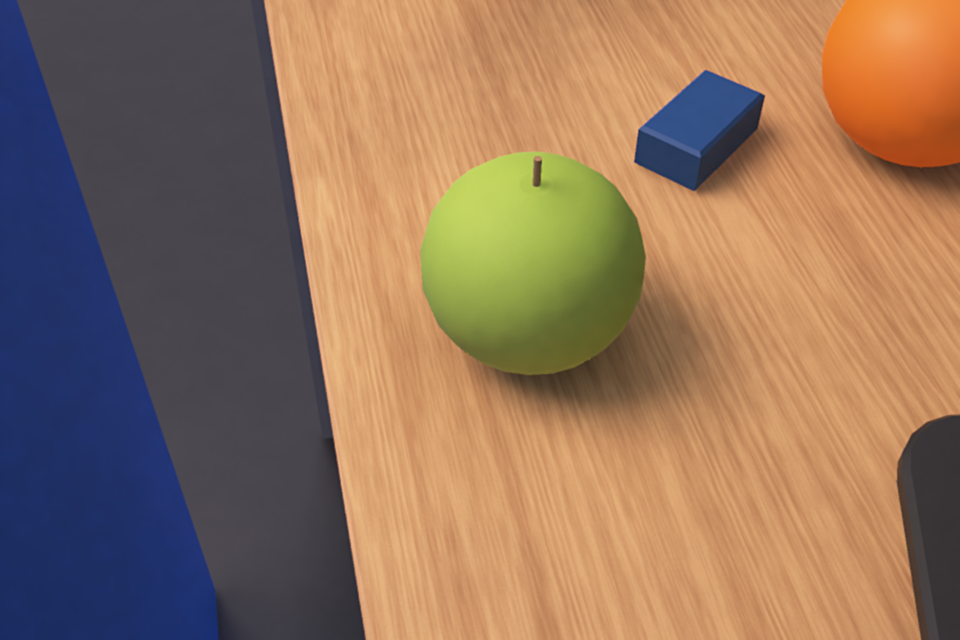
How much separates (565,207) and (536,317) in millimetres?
34

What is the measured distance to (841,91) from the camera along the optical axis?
1.424 ft

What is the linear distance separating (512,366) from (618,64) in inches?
7.97

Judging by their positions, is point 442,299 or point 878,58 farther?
point 878,58

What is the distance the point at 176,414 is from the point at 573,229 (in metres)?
1.18

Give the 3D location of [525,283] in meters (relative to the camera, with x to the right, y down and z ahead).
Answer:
(0.014, -0.011, 0.337)

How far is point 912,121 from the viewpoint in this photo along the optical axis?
418 millimetres

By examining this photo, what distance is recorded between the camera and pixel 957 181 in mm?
453

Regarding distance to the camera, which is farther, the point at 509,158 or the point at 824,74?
the point at 824,74

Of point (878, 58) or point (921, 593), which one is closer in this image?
point (921, 593)

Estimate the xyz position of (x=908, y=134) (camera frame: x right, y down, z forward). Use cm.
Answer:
(16.0, -6.9, 42.2)

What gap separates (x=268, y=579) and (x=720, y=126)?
966 millimetres

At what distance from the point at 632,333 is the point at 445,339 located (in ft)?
0.21

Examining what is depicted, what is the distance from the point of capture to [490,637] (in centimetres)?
31.9

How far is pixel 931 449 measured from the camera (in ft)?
1.15

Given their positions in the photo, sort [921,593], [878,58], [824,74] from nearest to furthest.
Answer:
[921,593], [878,58], [824,74]

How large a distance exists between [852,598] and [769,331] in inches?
4.09

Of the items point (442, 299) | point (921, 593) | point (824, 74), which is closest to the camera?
point (921, 593)

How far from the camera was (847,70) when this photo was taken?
42.8 centimetres

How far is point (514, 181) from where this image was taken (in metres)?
0.35

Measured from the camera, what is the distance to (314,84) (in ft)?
1.62

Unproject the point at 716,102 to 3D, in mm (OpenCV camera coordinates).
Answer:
(95, -87, 455)

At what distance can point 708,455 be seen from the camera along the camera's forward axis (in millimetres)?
362
